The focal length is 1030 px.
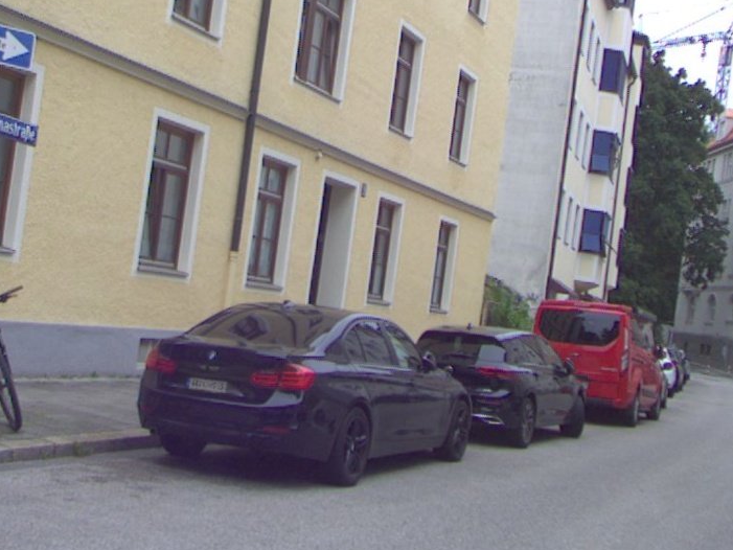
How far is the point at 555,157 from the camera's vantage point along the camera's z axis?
36831 mm

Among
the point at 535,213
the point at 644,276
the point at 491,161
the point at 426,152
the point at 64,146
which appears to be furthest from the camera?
the point at 644,276

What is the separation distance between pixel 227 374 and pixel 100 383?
4866 mm

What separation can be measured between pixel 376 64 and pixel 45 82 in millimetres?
9115

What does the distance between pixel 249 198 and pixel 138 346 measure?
10.8 ft

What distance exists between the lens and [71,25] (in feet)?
38.7

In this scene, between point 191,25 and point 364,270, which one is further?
point 364,270

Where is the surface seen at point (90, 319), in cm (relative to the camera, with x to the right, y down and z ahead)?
(-350, 54, 1272)

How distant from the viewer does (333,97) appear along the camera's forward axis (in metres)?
18.2

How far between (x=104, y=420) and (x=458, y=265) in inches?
637

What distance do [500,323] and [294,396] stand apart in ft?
67.9

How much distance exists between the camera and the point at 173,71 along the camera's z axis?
1375 cm

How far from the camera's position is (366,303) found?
66.8ft

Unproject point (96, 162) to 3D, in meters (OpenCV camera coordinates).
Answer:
(-3.36, -1.34, 12.48)

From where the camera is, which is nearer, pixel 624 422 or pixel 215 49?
pixel 215 49

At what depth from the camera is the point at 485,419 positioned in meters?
13.0

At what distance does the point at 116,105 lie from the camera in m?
12.7

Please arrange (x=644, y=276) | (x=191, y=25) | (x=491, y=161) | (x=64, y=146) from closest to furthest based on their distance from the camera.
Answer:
(x=64, y=146) < (x=191, y=25) < (x=491, y=161) < (x=644, y=276)

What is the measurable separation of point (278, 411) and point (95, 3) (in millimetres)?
6491

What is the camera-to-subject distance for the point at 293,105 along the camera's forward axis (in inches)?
664

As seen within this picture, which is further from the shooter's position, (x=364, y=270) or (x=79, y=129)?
(x=364, y=270)

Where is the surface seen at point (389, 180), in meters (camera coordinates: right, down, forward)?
(0.40, -1.82, 20.72)

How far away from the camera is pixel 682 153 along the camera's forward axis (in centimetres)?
8218
